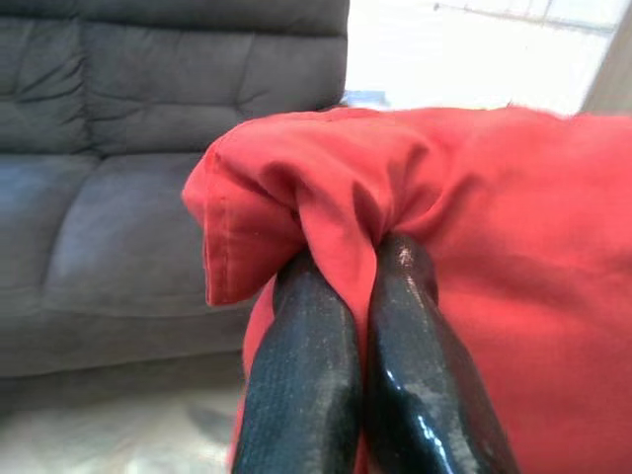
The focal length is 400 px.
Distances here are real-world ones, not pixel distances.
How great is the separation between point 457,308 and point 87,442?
99.0 centimetres

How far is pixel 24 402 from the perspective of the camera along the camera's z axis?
0.793m

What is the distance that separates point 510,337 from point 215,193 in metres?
0.077

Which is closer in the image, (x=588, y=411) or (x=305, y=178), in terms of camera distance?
(x=305, y=178)

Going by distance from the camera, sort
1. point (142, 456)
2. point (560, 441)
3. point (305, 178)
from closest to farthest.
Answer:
point (305, 178), point (560, 441), point (142, 456)

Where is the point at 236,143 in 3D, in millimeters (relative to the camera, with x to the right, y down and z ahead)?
(-16, -18, 77)

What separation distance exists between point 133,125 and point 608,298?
1078 millimetres

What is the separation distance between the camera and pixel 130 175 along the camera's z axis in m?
0.869

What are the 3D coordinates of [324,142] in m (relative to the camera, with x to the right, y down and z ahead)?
(0.001, -0.018, 0.079)

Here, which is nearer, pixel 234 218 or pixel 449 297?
pixel 234 218

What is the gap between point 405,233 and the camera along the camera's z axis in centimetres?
9.8

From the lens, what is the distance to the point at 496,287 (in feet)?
0.332

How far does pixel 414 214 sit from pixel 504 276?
0.090ft

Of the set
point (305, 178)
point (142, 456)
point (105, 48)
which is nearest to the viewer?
point (305, 178)

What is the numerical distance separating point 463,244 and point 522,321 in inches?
0.92

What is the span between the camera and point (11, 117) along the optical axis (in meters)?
0.927

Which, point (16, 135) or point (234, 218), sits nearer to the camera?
point (234, 218)

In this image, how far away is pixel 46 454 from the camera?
0.814m

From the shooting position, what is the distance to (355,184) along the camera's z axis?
75 millimetres

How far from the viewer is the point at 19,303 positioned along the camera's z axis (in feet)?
2.079

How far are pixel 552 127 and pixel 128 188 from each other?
852mm

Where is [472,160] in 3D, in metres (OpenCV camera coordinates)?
(0.040, -0.019, 0.104)

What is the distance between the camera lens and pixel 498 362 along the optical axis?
9.5 cm
